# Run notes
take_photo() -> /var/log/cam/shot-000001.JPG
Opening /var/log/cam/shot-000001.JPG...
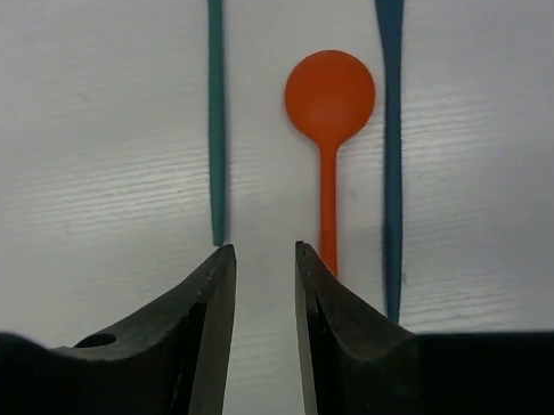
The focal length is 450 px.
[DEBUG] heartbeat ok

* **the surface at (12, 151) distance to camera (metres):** 0.232
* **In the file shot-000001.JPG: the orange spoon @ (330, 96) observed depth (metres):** 0.207
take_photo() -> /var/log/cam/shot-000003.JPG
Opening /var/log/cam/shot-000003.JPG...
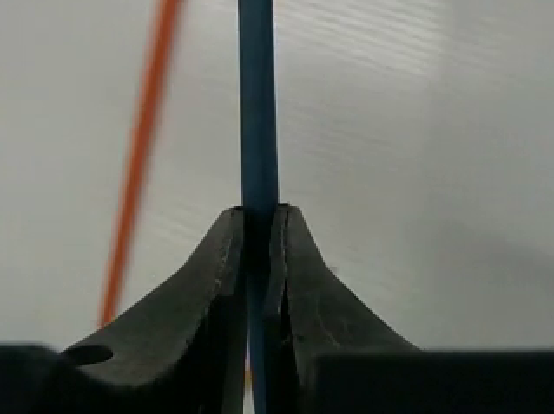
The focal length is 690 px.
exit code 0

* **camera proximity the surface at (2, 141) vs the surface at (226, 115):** surface at (226, 115)
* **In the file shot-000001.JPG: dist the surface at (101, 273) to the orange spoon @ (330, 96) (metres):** 0.144
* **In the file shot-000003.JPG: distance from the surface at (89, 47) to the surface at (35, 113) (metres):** 0.041
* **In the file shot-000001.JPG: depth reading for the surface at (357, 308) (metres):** 0.091
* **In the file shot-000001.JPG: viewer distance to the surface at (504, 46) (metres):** 0.207
